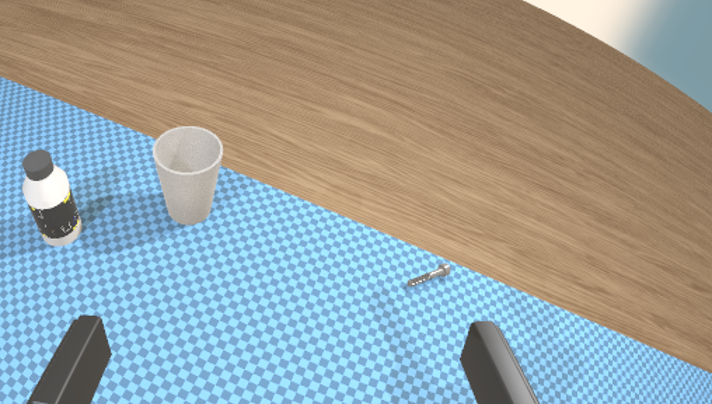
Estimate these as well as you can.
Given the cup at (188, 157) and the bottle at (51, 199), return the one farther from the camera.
The cup
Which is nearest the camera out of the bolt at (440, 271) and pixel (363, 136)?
The bolt at (440, 271)
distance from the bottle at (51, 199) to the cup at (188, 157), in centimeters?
16.0 cm
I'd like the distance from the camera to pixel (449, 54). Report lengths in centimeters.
254.6 cm
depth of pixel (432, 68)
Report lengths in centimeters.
236.4 cm
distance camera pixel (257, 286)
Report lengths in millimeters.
451 mm
